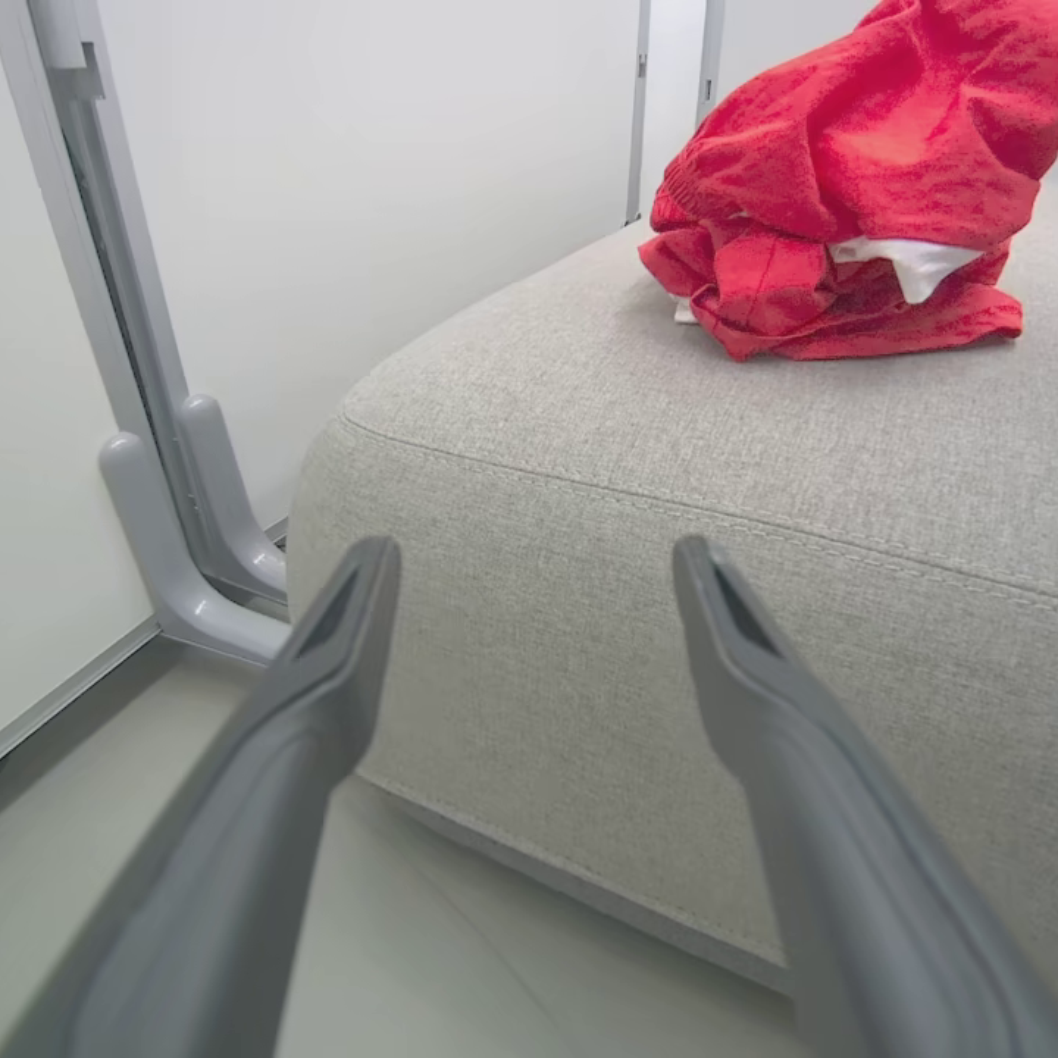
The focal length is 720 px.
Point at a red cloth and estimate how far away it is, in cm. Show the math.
Location: (888, 141)
Endpoints: (664, 180), (1039, 180)
Span in pixels = 1039 - 664 = 375 px
Real span ≈ 15.9 cm
Distance = focal length · real span / span in pixels = 720 · 15.9 / 375 = 30.5 cm
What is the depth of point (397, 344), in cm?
86.3
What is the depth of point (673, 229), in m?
0.372
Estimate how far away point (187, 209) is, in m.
0.565
